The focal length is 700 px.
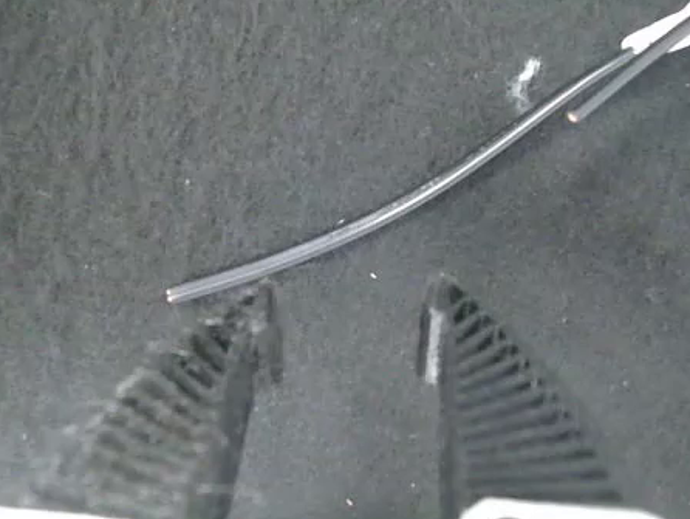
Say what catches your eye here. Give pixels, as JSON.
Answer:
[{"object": "thin black cord", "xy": [379, 213]}]

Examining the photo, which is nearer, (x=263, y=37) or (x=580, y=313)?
(x=263, y=37)

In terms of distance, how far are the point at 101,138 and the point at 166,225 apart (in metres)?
0.026

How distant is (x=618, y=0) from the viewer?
6.82 inches

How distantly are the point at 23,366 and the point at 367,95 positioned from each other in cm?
11.0

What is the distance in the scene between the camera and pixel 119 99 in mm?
166

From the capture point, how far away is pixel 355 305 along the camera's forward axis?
7.23 inches

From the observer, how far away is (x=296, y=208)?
6.93 inches

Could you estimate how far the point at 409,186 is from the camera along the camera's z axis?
178 millimetres

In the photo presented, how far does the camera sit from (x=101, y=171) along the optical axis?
170 millimetres

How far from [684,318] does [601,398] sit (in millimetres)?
31

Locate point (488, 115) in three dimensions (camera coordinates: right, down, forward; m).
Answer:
(0.036, -0.036, 0.176)

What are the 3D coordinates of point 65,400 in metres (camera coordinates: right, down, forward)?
(-0.071, 0.036, 0.181)

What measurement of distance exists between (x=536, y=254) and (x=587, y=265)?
14 millimetres

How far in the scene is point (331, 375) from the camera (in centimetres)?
18.7

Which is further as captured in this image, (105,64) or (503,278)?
(503,278)

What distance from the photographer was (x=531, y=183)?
182mm
